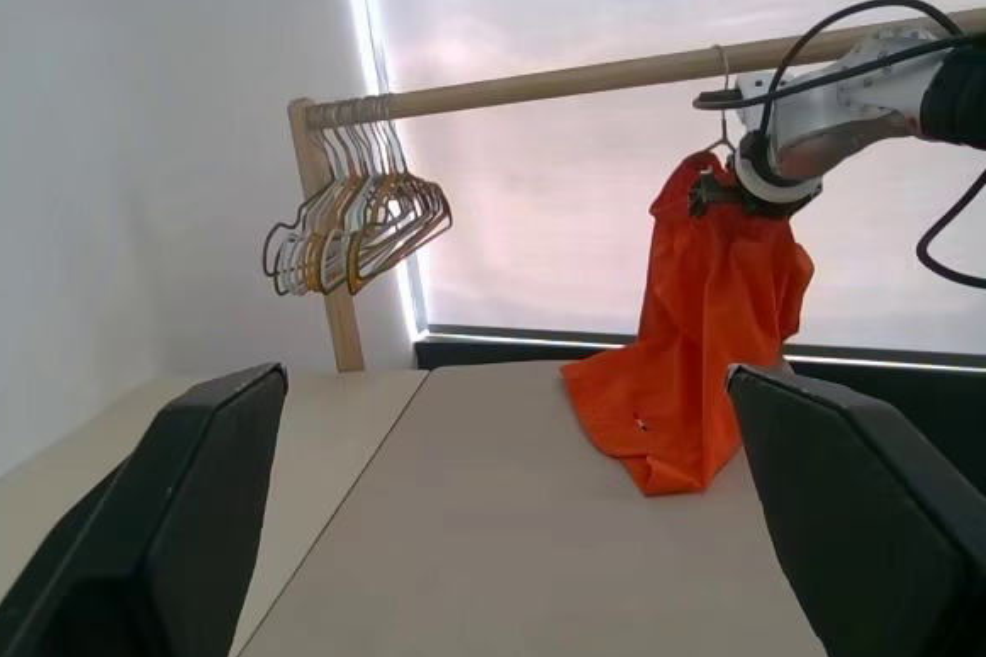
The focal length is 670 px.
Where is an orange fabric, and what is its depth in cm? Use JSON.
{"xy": [727, 274], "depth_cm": 55.5}
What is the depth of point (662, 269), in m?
0.618
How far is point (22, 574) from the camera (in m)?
0.062
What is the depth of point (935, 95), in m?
0.376
